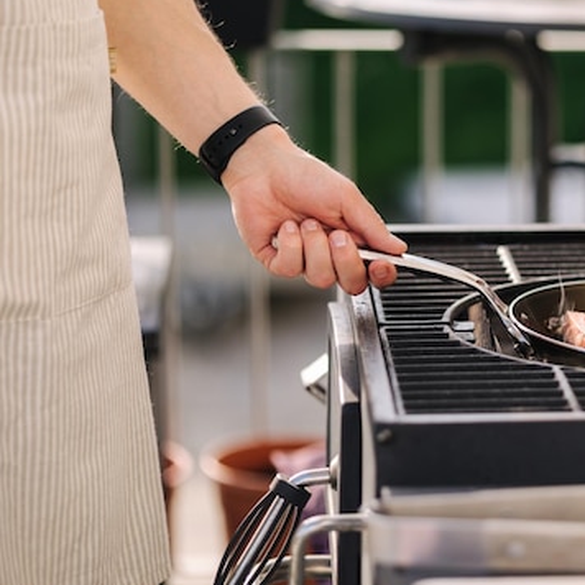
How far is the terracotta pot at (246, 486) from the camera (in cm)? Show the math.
Endpoints: (319, 441), (225, 536)
Physical size ≈ 13.6 cm
Apparent size = √((319 − 225)² + (536 − 441)²) = 134 px
Focal length ≈ 3370 px
Depth = focal length × physical size / apparent size = 3370 × 13.6 / 134 = 342.0 cm
